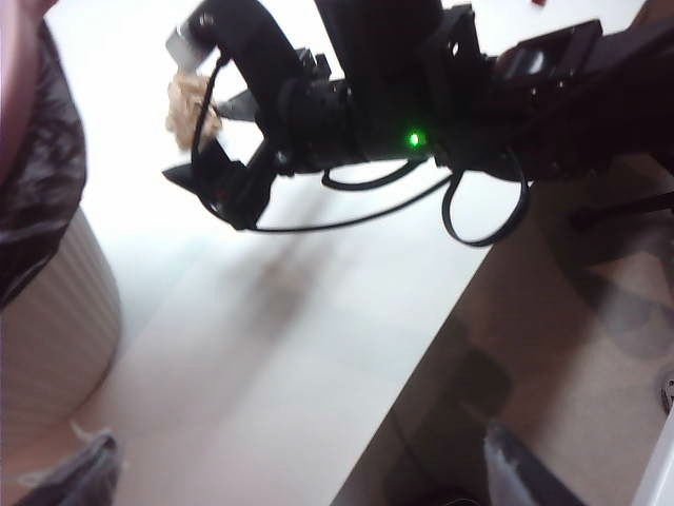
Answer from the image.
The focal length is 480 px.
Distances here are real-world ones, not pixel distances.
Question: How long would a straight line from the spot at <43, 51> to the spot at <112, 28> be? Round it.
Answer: About 38 cm.

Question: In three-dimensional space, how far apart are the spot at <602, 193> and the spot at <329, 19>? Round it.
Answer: About 153 cm.

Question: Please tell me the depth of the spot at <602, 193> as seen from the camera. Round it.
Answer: About 152 cm.

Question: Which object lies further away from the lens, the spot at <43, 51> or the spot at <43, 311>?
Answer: The spot at <43, 311>.

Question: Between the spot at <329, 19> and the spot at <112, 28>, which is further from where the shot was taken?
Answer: The spot at <112, 28>.

